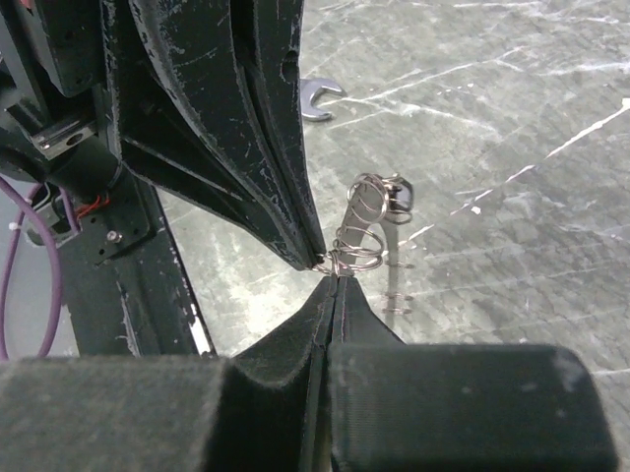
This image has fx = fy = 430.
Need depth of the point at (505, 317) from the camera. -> 0.314 m
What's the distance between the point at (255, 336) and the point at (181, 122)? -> 0.263 m
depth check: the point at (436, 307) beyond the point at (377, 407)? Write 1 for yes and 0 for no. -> 1
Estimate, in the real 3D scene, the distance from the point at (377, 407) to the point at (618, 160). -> 0.389 m
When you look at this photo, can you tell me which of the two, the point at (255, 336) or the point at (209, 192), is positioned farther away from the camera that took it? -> The point at (255, 336)
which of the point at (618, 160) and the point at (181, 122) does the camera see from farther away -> The point at (618, 160)
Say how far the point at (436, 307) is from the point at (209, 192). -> 0.228 m
